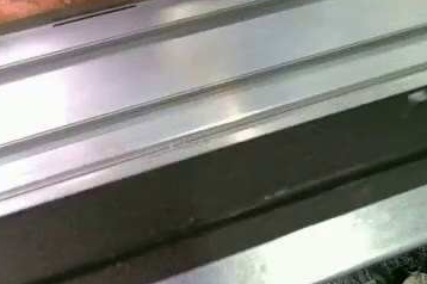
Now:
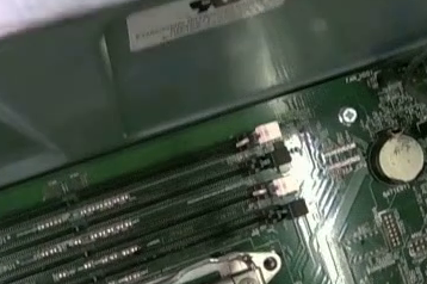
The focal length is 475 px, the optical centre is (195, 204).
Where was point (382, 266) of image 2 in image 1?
out of view
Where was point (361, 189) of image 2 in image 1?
out of view
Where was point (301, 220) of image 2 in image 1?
out of view
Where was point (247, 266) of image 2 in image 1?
out of view
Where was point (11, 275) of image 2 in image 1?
out of view
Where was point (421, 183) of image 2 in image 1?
out of view
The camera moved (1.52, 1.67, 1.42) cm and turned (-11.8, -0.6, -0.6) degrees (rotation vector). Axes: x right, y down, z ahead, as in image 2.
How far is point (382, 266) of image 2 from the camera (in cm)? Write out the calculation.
Match in image 1: out of view, so can't triangulate
Depth by eye ≈ 19.9 cm
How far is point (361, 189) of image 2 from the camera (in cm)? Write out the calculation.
Match in image 1: out of view, so can't triangulate
Depth by eye ≈ 19.8 cm
